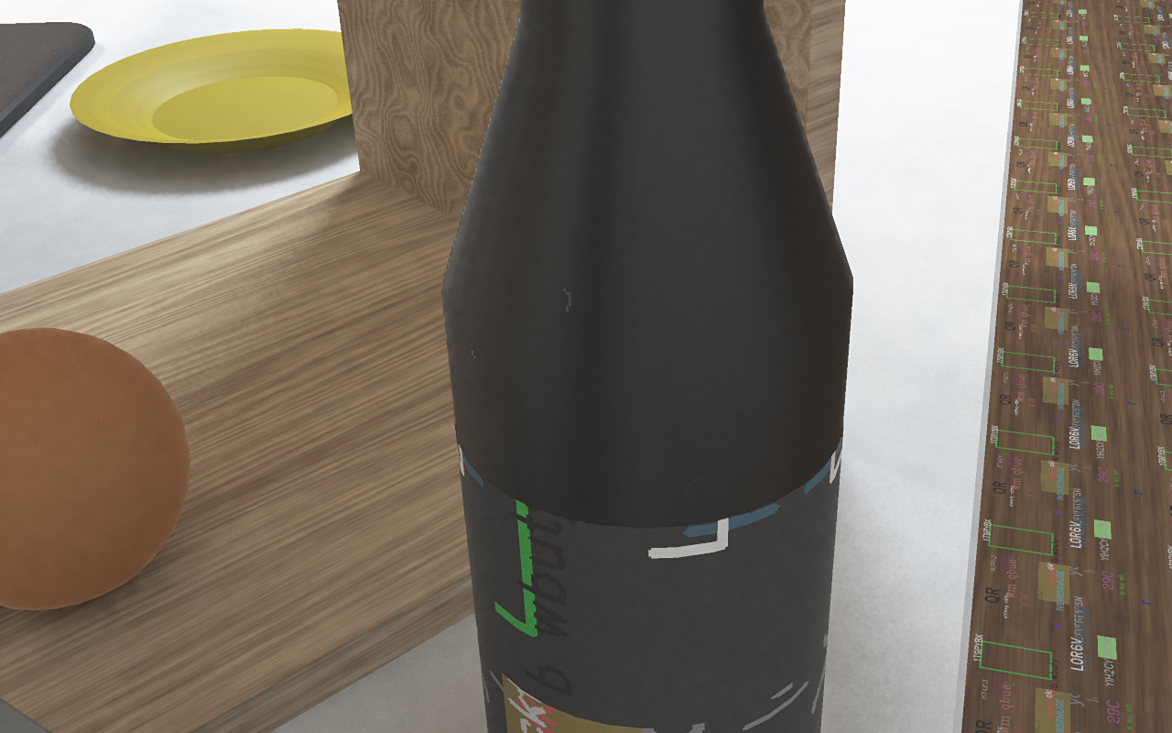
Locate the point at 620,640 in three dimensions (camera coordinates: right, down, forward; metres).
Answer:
(0.005, 0.040, 0.195)

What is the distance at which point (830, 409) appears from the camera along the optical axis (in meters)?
0.19

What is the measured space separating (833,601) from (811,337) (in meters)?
0.18

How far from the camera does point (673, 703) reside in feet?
0.66

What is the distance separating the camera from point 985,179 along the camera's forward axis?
1.815 feet

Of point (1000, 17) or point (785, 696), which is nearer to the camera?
point (785, 696)

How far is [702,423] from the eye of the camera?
0.575 feet

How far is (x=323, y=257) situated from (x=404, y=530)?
165mm

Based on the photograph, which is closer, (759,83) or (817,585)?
(759,83)

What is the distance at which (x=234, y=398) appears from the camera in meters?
0.41

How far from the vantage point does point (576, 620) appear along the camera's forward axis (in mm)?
195

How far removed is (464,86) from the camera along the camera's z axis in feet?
1.54

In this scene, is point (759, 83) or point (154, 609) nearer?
point (759, 83)

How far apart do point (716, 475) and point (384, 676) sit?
6.61 inches

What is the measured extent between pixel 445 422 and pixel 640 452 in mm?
219

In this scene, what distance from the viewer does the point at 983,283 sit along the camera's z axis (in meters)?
0.48

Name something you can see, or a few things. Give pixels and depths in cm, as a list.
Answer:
- plate (222, 91): 66.7 cm

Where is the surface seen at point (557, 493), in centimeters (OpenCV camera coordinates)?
(-0.4, 1.7, 18.4)
